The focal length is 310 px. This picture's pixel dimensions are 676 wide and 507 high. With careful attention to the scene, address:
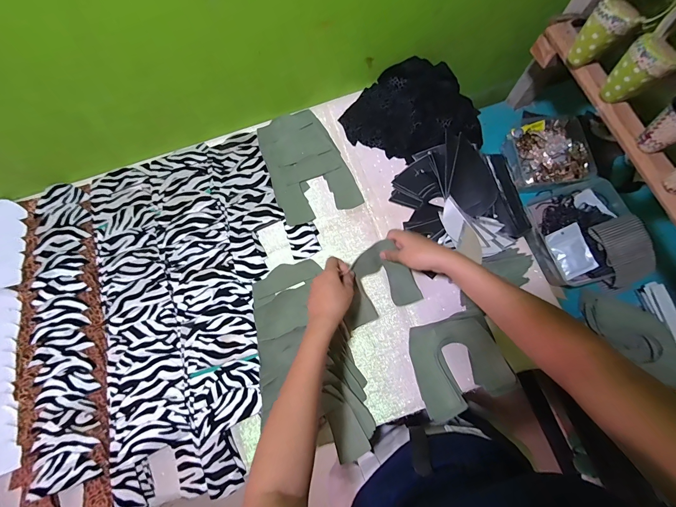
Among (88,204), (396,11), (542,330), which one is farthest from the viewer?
(88,204)

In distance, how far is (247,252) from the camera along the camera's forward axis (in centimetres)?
58.0

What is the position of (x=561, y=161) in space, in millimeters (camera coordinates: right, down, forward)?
(481, -197, 676)

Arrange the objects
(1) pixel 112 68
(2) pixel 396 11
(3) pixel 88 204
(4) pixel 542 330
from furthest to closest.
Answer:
(3) pixel 88 204, (2) pixel 396 11, (1) pixel 112 68, (4) pixel 542 330

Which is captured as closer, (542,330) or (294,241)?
(542,330)

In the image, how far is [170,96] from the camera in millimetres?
524

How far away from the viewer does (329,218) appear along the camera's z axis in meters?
0.600

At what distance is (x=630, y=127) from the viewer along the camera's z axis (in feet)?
1.618

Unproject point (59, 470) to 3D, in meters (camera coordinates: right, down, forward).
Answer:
(-0.439, 0.343, 0.495)

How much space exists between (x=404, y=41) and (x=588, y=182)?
19.63 inches

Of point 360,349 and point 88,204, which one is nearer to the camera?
point 360,349

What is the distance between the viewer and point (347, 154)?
63.5 cm

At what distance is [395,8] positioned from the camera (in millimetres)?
522

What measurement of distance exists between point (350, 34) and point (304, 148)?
0.677 feet

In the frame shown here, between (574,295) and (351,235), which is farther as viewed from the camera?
(574,295)

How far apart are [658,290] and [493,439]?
0.508 meters

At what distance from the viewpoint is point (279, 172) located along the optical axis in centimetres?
61.1

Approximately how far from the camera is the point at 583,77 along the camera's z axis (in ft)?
1.758

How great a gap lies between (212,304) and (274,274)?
11.8 cm

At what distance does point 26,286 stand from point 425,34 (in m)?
0.875

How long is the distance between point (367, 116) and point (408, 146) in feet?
0.353

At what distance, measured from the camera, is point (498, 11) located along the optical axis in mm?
607

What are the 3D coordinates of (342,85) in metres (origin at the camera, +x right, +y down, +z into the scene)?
(0.009, -0.335, 0.626)
